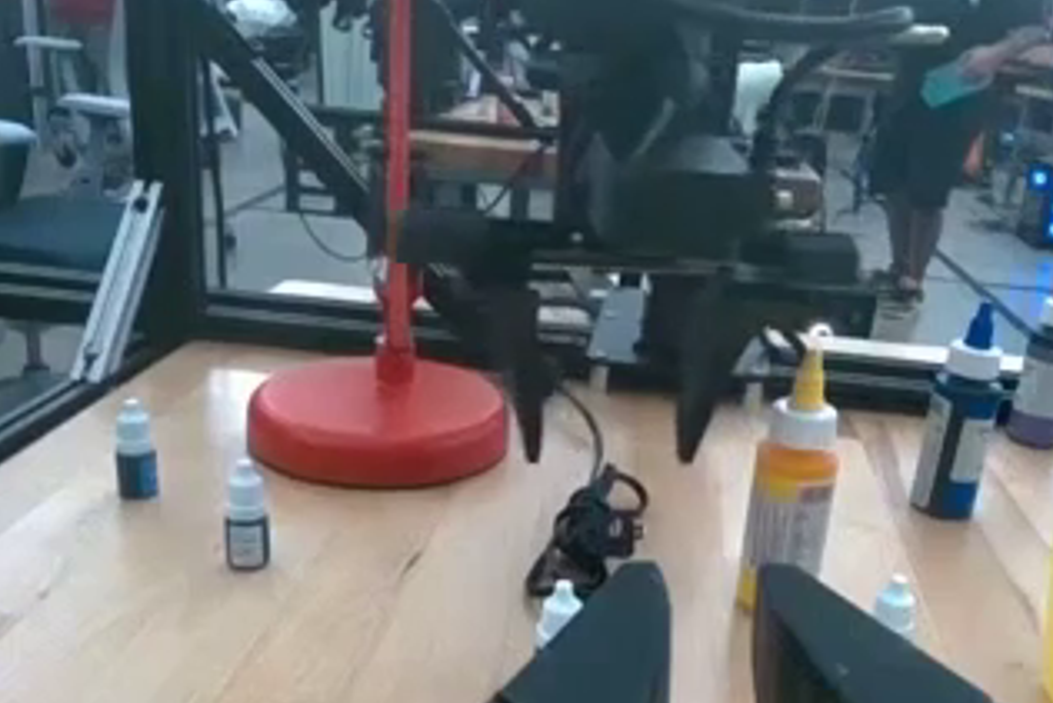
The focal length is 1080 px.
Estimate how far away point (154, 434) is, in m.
0.63
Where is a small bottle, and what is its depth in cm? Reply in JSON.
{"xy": [244, 491], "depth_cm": 48.8}
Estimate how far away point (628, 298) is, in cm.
75.8
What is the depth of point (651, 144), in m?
0.36
